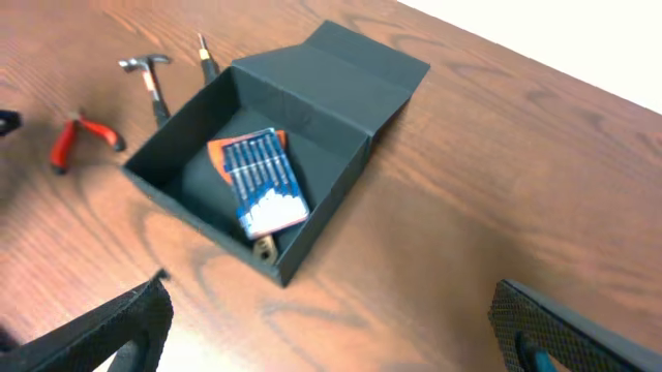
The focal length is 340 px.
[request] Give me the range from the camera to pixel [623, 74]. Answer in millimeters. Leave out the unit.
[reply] 523
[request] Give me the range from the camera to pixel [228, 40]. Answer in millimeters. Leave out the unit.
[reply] 548
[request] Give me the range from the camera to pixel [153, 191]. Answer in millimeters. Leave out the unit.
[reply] 328
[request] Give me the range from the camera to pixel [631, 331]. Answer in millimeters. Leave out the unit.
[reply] 367
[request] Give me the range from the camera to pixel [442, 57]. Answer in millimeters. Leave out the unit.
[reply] 562
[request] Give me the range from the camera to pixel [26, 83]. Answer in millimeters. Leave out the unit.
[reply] 481
